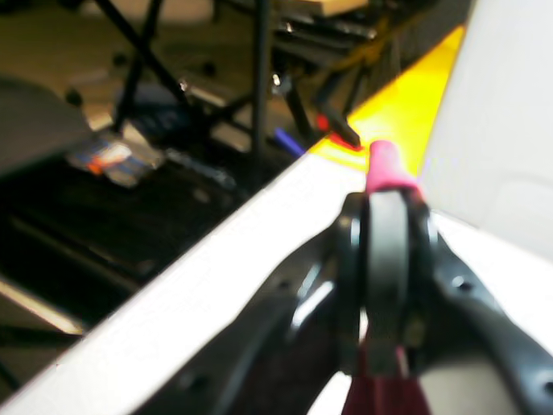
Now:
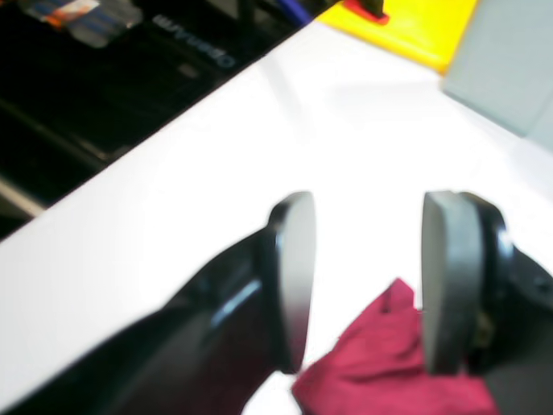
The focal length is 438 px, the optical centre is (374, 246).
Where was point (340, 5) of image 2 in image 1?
[326, 139]
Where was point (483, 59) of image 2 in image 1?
[440, 174]
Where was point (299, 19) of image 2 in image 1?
[295, 151]
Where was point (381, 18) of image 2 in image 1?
[360, 149]
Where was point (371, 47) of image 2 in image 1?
[355, 171]
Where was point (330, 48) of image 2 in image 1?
[322, 175]
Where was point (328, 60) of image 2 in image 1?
[322, 185]
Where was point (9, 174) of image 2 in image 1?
[48, 297]
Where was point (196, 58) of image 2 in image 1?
[204, 183]
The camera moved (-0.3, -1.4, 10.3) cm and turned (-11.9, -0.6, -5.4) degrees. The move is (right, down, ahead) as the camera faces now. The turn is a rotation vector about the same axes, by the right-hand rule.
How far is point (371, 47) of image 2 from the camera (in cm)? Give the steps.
Match in image 1: (355, 171)
Lens distortion: small
Without the rotation = (355, 171) rotated by (11.9, 0.6, 5.4) degrees = (371, 71)
Disparity in y = 71 − 47 = 24 px
Pixels from centre = 71 − 246 = -175 px
Depth = (focal length × move down − pixels from centre × move ahead) ÷ disparity = (438 × (-1.4) − (-175) × 10.3) ÷ 24 = (-613.2 − (-1802.5)) ÷ 24 = 1189.3 ÷ 24 = 49.6 cm
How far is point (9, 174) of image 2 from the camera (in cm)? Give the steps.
Match in image 1: (48, 297)
Lens distortion: small
Without the rotation = (48, 297) rotated by (11.9, 0.6, 5.4) degrees = (55, 175)
Disparity in x = 55 − 9 = 46 px
Pixels from centre = 55 − 374 = -319 px
Depth = (focal length × move right − pixels from centre × move ahead) ÷ disparity = (438 × (-0.3) − (-319) × 10.3) ÷ 46 = (-131.4 − (-3285.7)) ÷ 46 = 3154.3 ÷ 46 = 68.6 cm
